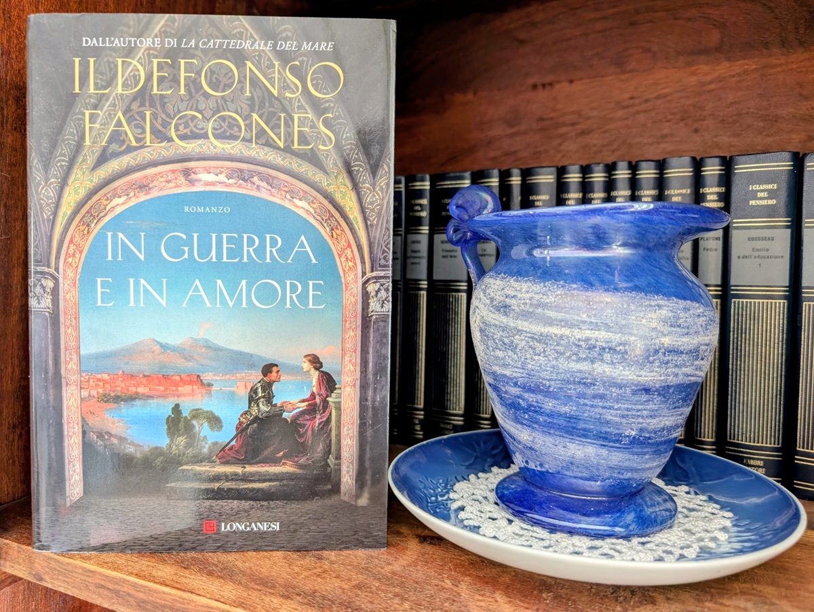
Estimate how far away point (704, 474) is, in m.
0.26
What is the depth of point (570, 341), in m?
0.22
